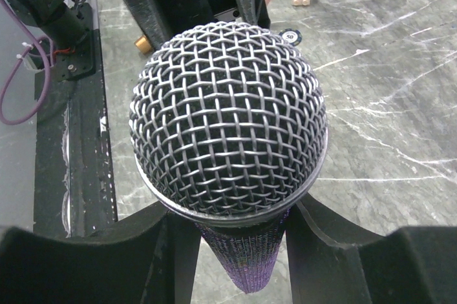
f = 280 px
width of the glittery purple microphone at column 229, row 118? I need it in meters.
0.055 m
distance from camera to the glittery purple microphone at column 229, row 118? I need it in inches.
2.6 in
